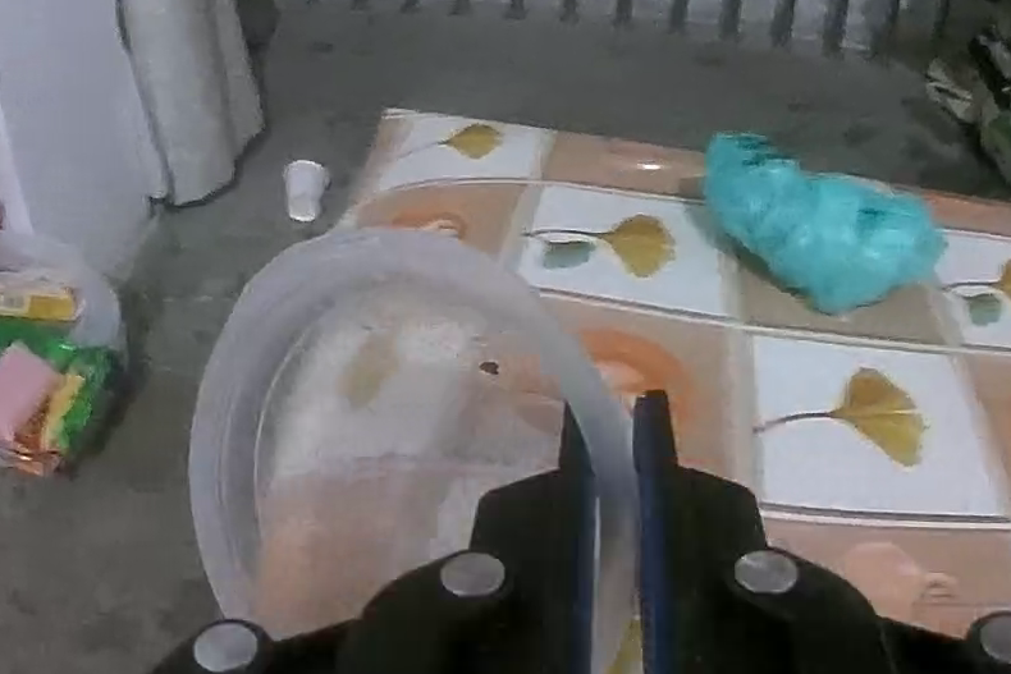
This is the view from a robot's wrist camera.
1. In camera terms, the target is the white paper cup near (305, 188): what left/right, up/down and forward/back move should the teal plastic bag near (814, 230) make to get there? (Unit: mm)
left by 531; up by 66; forward by 783
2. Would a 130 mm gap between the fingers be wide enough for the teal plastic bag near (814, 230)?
Yes.
